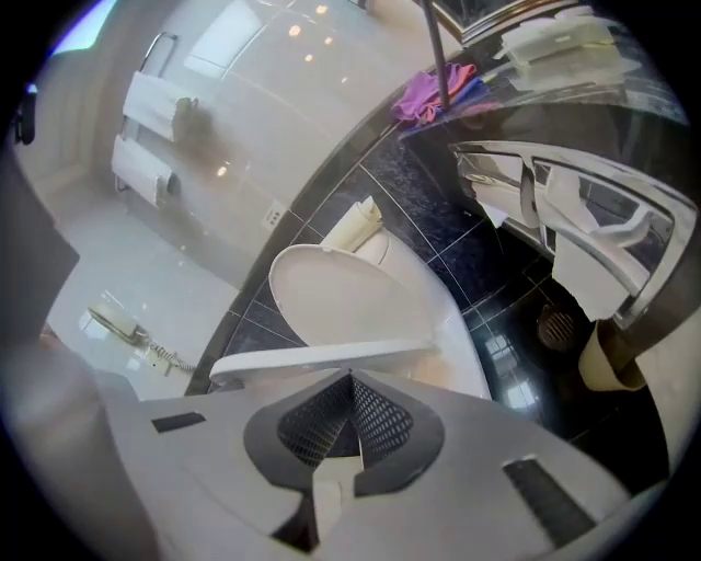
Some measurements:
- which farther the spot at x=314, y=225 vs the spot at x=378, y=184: the spot at x=314, y=225
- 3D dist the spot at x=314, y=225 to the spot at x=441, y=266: 0.485 metres
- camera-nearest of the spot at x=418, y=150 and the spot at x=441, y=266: the spot at x=418, y=150
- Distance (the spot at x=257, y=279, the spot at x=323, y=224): 0.368 metres
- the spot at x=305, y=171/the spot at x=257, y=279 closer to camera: the spot at x=305, y=171
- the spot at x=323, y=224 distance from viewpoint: 0.487 metres
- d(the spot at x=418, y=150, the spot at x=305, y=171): 0.296 metres
